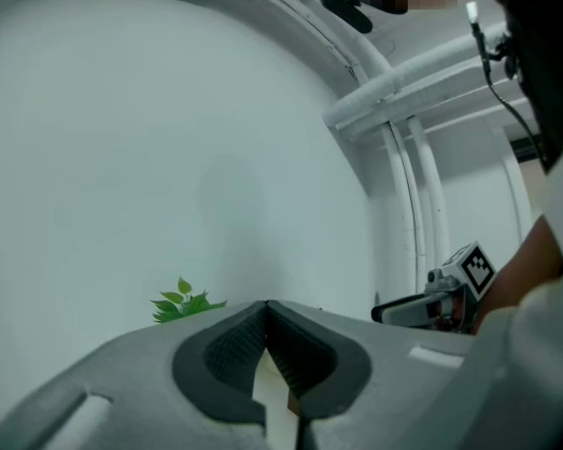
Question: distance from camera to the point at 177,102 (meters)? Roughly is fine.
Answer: 0.40 meters

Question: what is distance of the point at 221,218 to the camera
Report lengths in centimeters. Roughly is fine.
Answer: 47 centimeters

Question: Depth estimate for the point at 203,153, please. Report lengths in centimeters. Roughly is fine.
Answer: 46 centimeters

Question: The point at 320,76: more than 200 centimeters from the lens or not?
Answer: No

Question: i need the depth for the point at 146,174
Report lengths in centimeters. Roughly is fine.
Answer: 34 centimeters

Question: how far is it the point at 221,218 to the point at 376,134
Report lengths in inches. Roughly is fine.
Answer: 56 inches

